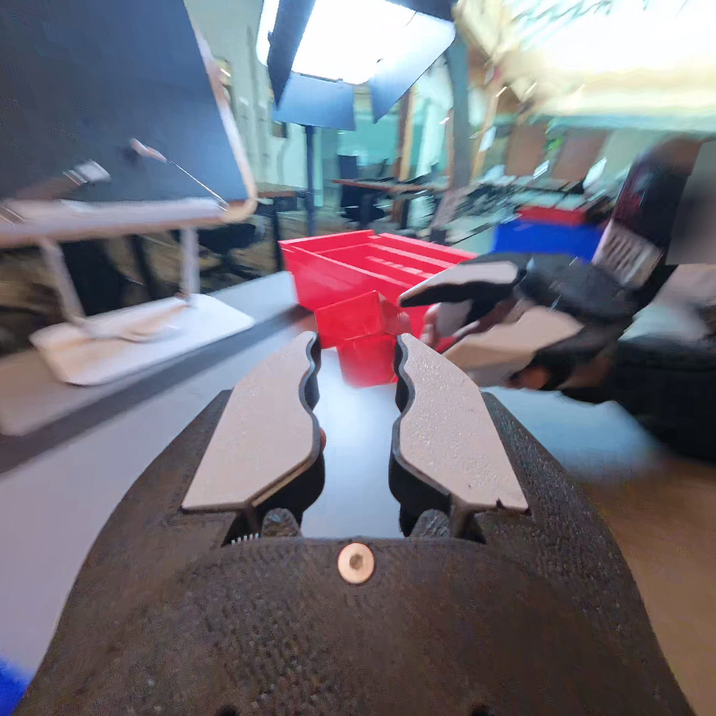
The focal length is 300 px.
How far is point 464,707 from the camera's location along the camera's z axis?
0.121 feet

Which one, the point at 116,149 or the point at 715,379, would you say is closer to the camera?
the point at 715,379

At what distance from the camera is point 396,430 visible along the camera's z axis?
0.263 ft

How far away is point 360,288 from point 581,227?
2.728ft

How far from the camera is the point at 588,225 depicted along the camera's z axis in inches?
35.15

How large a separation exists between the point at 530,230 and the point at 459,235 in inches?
17.55

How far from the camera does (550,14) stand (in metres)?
4.438

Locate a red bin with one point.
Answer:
(349, 263)

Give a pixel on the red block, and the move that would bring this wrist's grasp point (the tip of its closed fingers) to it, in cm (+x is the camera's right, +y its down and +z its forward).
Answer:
(362, 360), offset (0.2, 1.0, -1.0)

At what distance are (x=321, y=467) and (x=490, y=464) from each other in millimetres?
41

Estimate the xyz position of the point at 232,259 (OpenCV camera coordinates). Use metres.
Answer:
(-0.944, -0.742, 2.259)

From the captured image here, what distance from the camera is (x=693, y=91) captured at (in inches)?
156.77

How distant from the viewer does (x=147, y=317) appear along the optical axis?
44.0cm

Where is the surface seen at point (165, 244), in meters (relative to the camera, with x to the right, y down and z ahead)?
(-2.219, -1.310, 3.454)

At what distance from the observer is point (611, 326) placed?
187 mm

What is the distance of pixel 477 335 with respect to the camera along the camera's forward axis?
0.176 meters

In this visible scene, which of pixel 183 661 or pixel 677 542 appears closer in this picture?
pixel 183 661

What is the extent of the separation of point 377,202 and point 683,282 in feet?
11.831

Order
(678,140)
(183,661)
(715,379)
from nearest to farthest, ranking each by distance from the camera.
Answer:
(183,661)
(678,140)
(715,379)
